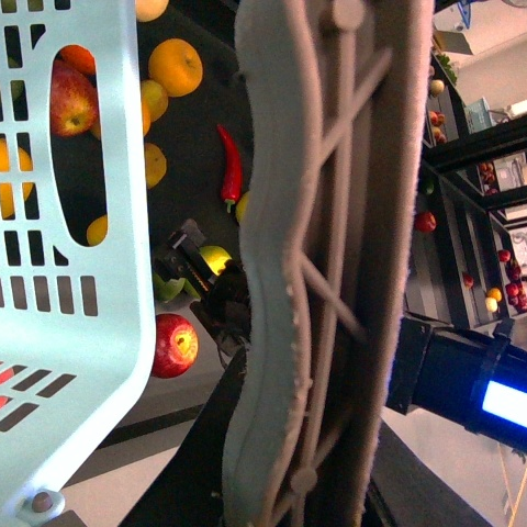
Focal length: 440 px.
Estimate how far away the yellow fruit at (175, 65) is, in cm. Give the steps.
Physical span ≈ 7.9 cm
Edges: (157, 47), (197, 87)
Span in the image = sqrt((197 - 157)^2 + (87 - 47)^2) = 57 px
Distance from the camera = focal length * physical span / span in the image = 440 * 7.9 / 57 = 61.0 cm
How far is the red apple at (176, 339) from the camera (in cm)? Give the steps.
Physical span ≈ 7.3 cm
Edges: (173, 376), (178, 315)
Span in the image = sqrt((178 - 173)^2 + (376 - 315)^2) = 61 px
Distance from the camera = focal length * physical span / span in the image = 440 * 7.3 / 61 = 52.7 cm
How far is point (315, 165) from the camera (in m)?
0.060
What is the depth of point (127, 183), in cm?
21.8
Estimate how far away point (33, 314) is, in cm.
25.2
